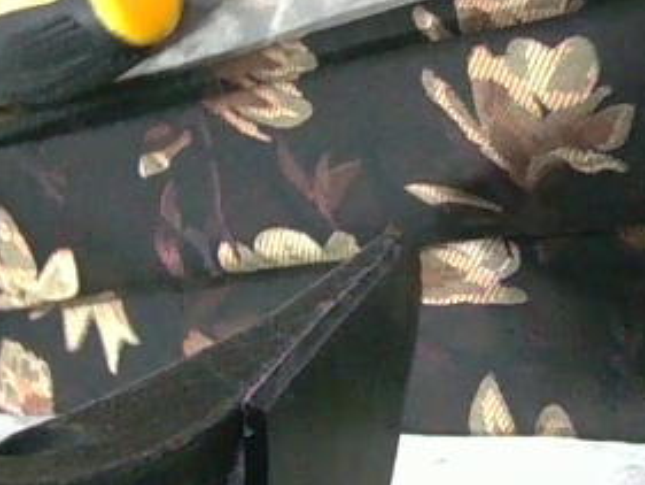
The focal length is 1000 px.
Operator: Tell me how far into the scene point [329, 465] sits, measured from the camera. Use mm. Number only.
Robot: 104
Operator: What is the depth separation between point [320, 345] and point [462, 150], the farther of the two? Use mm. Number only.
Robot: 49
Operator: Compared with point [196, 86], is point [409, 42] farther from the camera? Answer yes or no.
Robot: no
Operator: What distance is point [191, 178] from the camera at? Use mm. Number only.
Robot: 189
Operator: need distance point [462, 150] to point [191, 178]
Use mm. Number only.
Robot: 56
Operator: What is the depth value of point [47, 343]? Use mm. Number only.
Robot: 230
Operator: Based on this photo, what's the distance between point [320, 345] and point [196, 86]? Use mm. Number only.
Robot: 100
